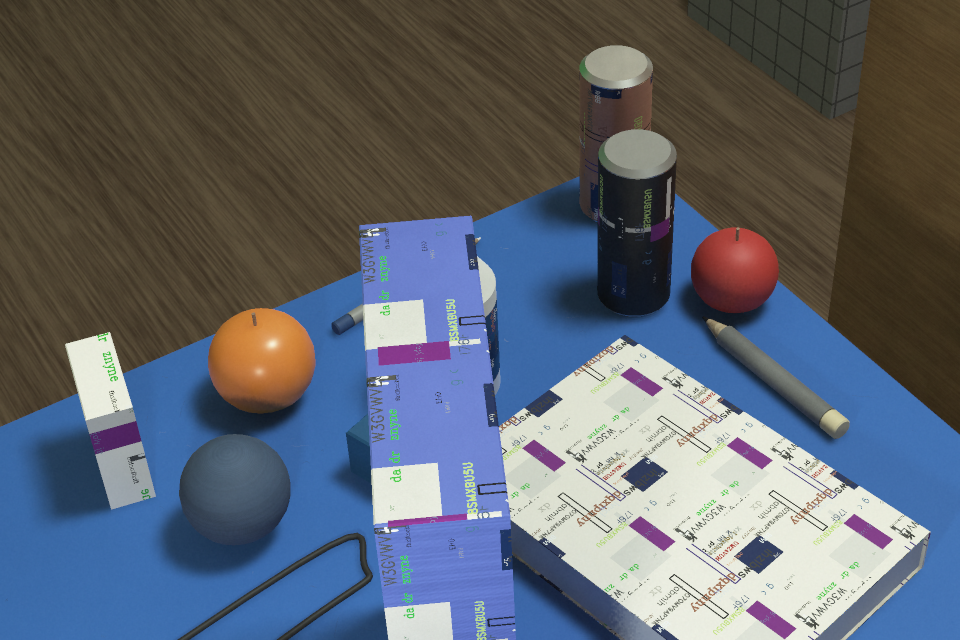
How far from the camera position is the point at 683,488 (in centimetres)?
105.3

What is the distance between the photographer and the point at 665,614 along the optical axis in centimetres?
98.2

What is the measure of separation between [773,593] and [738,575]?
0.077ft

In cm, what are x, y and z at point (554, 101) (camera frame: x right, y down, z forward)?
(11.9, -34.8, 269.3)

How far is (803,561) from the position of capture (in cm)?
100.7

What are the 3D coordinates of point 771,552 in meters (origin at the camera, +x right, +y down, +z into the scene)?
(0.175, 0.139, 1.013)

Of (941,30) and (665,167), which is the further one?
(941,30)

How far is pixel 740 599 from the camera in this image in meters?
0.99

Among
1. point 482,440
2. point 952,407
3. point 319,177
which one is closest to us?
point 482,440

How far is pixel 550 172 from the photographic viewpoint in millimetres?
2560

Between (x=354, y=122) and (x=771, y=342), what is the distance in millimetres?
1570

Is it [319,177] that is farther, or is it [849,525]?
[319,177]

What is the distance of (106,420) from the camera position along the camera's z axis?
3.454ft

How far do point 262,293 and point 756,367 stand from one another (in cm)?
132.4

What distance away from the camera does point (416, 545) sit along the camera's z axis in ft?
2.31

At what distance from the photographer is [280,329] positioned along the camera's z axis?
3.710 ft

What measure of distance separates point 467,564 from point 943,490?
48.0cm

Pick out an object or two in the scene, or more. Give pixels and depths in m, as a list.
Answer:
- book [692,512]: 1.038 m
